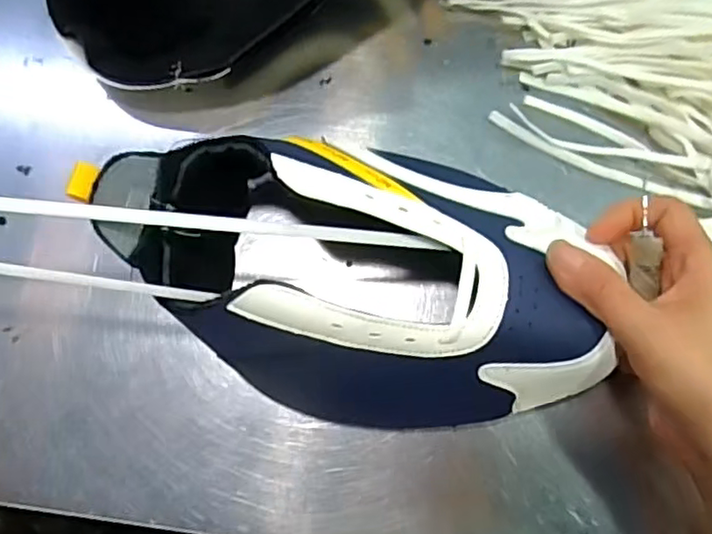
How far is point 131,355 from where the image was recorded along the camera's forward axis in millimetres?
356

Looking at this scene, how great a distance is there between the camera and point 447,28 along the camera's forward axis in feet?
1.272

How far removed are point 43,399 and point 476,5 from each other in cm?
34.2

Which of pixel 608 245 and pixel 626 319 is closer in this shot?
pixel 626 319

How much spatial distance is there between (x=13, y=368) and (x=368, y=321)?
21.7 cm

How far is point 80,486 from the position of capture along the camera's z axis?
341mm

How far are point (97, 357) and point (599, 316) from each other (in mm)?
267

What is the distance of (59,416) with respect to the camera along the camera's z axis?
0.355 meters

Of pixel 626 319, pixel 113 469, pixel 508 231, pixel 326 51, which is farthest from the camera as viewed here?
pixel 326 51

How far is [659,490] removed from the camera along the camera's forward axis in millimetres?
329

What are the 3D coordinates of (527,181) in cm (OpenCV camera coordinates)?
(10.2, -5.1, 37.0)

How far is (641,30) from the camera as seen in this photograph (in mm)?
364

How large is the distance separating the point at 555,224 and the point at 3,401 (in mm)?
315

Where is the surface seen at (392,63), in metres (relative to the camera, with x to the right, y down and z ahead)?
(0.023, -0.125, 0.385)

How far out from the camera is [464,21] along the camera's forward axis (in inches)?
15.28

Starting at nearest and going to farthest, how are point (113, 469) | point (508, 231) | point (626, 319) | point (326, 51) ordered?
1. point (626, 319)
2. point (508, 231)
3. point (113, 469)
4. point (326, 51)

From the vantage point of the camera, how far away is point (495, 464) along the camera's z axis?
13.82 inches

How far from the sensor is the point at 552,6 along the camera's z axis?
382 mm

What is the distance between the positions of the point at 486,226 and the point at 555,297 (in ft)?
0.158

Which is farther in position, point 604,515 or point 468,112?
point 468,112

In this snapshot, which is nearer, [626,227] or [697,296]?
[697,296]

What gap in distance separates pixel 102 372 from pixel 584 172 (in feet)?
0.970

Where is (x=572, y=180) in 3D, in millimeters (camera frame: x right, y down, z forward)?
(126, -50, 363)
